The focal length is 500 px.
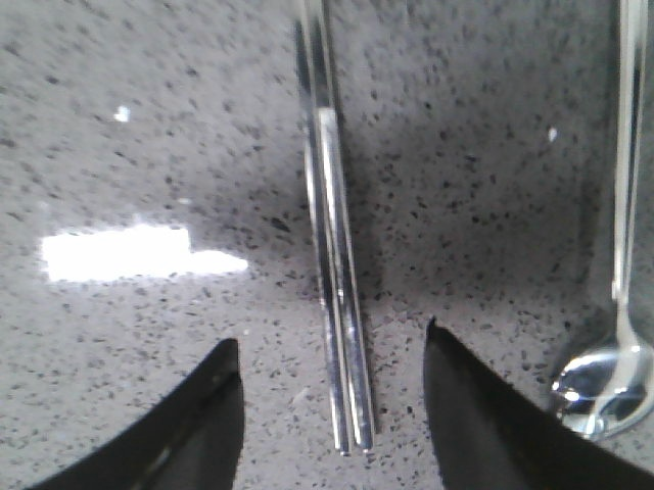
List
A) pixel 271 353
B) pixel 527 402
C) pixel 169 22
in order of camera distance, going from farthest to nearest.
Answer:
pixel 271 353
pixel 169 22
pixel 527 402

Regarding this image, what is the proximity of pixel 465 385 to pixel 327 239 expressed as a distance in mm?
79

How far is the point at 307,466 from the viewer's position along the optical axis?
0.179m

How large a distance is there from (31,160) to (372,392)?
13.1 cm

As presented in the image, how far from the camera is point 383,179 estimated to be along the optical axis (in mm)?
154

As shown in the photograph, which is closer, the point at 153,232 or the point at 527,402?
the point at 527,402

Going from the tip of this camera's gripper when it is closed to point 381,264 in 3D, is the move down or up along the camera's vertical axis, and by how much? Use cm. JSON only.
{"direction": "up", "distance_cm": 2.2}

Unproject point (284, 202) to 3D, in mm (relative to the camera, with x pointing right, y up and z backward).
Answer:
(-12, 10, -156)

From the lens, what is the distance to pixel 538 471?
63 mm

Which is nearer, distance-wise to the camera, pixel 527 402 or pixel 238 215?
pixel 527 402

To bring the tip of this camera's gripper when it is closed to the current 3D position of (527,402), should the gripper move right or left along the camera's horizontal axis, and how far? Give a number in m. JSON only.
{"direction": "right", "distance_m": 0.030}

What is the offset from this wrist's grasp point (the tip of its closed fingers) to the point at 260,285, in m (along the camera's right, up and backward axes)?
(-0.024, 0.015, -0.046)

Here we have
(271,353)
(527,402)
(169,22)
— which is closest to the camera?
(527,402)

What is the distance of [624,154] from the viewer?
0.151 m

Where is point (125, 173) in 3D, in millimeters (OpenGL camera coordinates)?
(-61, 18, -154)

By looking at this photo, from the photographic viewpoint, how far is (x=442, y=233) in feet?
0.520

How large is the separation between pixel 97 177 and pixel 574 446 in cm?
14.2

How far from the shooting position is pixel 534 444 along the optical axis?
0.069 meters

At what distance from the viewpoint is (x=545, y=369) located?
169 mm

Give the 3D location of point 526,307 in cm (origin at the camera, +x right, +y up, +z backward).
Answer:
(6.6, -2.4, -16.4)

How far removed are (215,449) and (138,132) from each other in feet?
0.328

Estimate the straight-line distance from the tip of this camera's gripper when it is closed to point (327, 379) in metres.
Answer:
0.057

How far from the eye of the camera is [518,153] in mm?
152

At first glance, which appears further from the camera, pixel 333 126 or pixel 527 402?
pixel 333 126

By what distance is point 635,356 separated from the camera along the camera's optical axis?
166 millimetres

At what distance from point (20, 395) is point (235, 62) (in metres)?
0.132

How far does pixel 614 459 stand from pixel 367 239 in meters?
0.101
